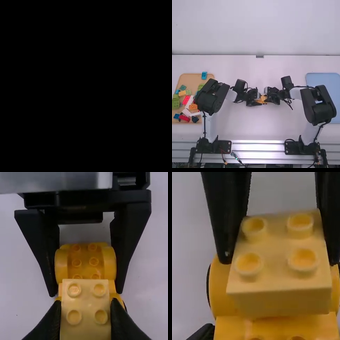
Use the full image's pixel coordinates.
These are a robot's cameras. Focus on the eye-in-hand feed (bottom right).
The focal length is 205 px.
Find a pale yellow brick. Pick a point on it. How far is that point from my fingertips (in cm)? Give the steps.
Where the fingertips would meet: at (278, 334), depth ≈ 9.5 cm
Pale yellow brick: at (281, 261), depth ≈ 6.7 cm
Forward = object depth - fingertip depth = 6.7 - 9.5 = -2.8 cm
Right of the fingertips ≈ 0.1 cm
Down from the fingertips ≈ -3.4 cm
Total distance = √(forward² + right² + down²) = √((-2.8)² + 0.1² + (-3.4)²) = 4.4 cm
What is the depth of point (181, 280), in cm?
11.9
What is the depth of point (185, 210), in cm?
15.2
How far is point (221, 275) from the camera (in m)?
0.082
